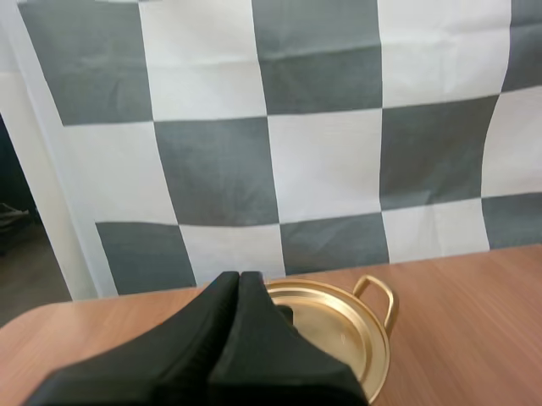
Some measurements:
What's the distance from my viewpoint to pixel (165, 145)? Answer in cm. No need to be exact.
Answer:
46 centimetres
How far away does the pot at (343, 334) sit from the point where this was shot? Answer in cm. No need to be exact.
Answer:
28 centimetres
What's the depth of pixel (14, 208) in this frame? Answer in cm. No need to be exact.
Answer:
281 centimetres
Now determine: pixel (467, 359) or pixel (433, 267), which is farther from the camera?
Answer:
pixel (433, 267)
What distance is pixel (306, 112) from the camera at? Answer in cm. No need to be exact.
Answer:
45 centimetres
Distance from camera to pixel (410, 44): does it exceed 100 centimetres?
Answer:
no
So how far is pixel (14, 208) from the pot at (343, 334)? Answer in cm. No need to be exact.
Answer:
343 centimetres
